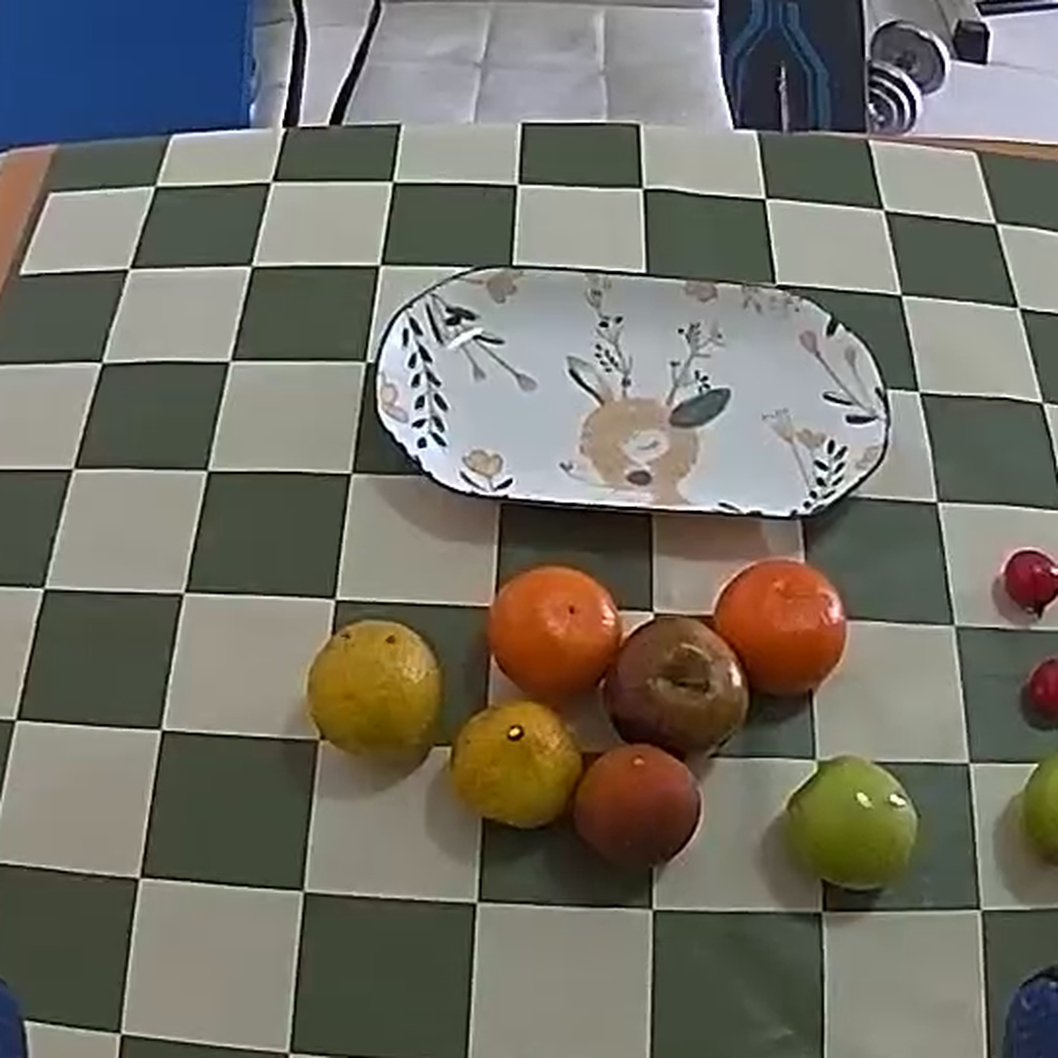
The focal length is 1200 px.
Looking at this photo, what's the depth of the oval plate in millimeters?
645

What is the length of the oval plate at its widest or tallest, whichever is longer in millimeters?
277

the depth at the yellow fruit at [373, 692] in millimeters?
520

